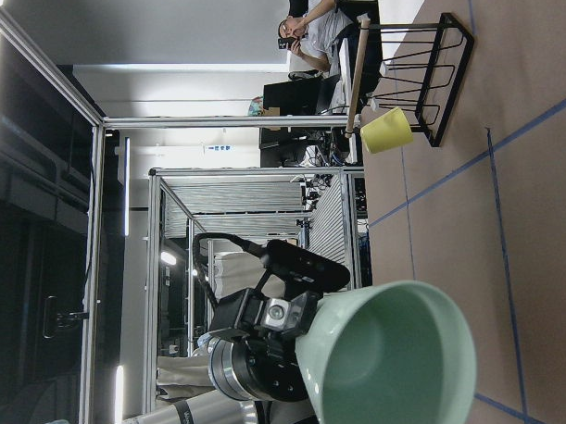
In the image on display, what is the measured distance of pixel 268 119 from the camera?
1.505m

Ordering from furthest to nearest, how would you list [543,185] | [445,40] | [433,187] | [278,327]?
[433,187]
[445,40]
[543,185]
[278,327]

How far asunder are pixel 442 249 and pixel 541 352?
0.327 metres

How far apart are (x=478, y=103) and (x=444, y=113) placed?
105 mm

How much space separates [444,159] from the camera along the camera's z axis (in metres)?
0.855

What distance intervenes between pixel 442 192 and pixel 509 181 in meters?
0.235

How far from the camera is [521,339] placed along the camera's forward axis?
2.030 ft

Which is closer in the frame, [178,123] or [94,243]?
[94,243]

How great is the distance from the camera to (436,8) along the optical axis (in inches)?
34.09

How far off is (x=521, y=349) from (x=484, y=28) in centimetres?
49.9

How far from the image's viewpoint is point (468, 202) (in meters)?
0.766

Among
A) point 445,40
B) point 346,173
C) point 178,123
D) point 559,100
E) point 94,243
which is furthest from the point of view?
point 346,173

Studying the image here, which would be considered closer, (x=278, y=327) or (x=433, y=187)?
(x=278, y=327)

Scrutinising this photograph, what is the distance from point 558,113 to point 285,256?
0.385 m

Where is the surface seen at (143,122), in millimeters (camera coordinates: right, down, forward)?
(-485, -310, 1480)

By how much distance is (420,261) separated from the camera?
1.008 m

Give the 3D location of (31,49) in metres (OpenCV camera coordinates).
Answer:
(-0.625, -0.403, 1.053)

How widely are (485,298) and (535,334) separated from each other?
133 mm

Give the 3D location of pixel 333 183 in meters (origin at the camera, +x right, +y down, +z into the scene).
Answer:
(0.277, -0.154, 2.334)

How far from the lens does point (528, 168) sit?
1.937 ft

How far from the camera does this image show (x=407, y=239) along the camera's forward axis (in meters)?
1.089

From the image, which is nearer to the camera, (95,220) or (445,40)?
(445,40)

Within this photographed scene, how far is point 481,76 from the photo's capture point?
2.308 ft
